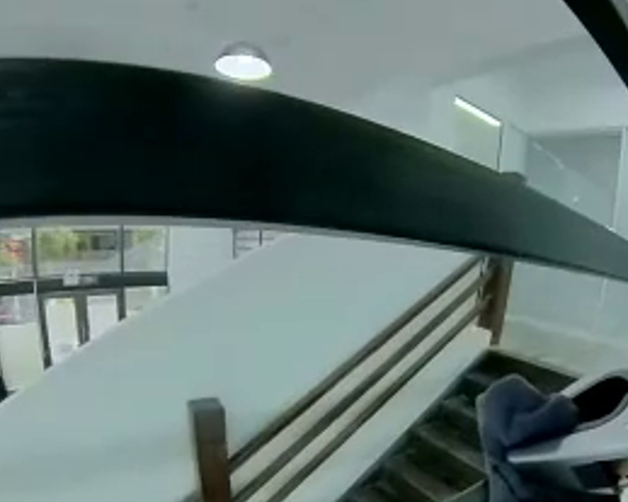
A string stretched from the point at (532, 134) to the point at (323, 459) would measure 4.3 metres.
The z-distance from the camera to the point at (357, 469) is 1.8 metres.
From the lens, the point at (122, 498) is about 1.3 metres away.
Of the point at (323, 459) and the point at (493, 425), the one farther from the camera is the point at (323, 459).
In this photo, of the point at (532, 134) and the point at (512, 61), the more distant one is the point at (532, 134).
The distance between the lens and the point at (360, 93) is 4.0 metres.
